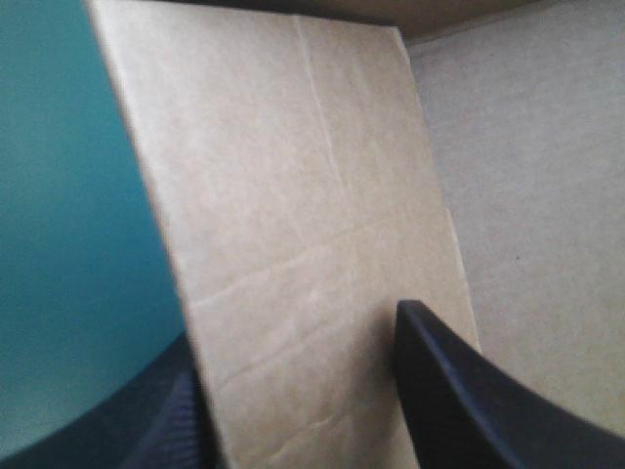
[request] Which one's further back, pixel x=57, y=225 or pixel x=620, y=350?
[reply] Pixel x=57, y=225.
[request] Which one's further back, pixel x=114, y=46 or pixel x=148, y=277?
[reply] Pixel x=148, y=277.
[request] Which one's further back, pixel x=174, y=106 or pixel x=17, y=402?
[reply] Pixel x=17, y=402.
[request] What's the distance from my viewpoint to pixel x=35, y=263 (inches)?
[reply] 9.8 inches.
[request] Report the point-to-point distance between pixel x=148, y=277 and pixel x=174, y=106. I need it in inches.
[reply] 7.6 inches.
